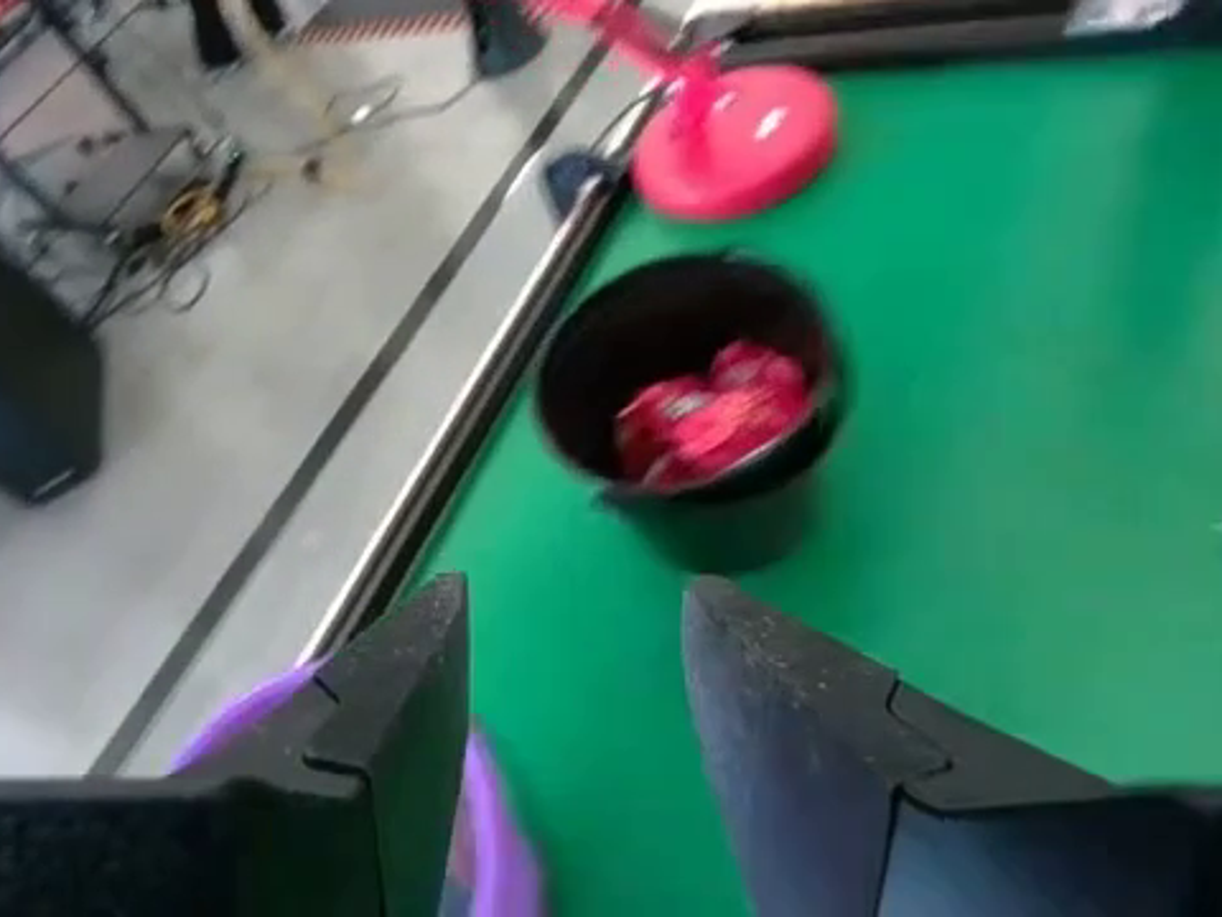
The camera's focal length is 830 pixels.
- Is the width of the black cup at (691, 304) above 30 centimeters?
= No
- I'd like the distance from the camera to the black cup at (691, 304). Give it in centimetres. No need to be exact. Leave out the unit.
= 45
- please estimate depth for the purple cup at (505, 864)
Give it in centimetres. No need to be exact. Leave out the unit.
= 28
